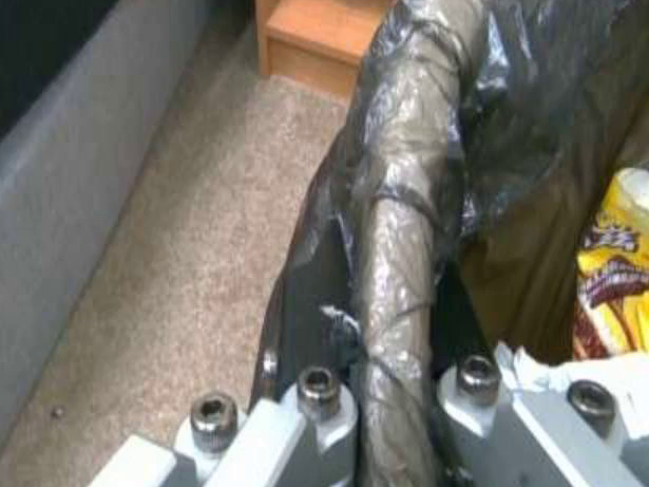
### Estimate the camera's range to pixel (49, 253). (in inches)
Around 18.5 in

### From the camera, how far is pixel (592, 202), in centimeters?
Around 23.9 cm

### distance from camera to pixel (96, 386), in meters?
Around 0.500 m

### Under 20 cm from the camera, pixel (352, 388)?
Yes

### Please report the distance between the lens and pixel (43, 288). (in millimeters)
Around 472 mm

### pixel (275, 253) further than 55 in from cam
No

